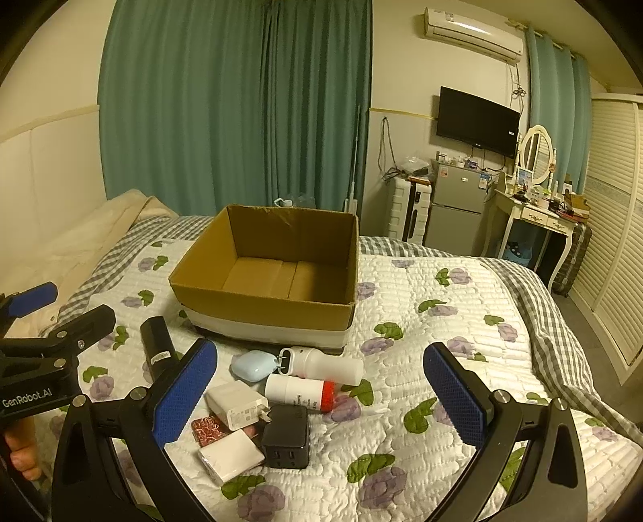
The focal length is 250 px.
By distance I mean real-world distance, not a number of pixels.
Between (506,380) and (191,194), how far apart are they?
158.1 cm

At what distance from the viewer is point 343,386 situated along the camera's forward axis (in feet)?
0.855

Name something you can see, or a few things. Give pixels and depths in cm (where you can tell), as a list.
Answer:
- black charger [286, 436]: 19.0 cm
- red patterned packet [207, 429]: 19.6 cm
- light blue case [252, 366]: 26.3 cm
- dressing table [535, 213]
- fridge [458, 213]: 153.1 cm

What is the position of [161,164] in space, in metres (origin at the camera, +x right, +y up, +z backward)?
(-0.847, 0.557, -1.025)

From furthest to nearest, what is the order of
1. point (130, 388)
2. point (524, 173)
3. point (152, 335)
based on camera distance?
1. point (524, 173)
2. point (152, 335)
3. point (130, 388)

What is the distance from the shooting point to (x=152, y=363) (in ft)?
0.744

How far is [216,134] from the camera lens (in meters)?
1.358

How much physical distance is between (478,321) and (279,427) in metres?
0.307

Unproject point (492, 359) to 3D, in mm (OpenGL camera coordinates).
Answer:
(235, -123, -264)

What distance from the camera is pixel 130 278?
382 millimetres

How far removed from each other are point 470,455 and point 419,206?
5.376ft

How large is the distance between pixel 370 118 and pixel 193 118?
1353mm

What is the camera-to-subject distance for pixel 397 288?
0.405 meters

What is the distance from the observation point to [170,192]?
45.19 inches

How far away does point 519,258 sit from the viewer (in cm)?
145.7

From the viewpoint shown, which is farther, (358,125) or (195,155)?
(358,125)

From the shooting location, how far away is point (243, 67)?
135.5 centimetres

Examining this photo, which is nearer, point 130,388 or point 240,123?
point 130,388
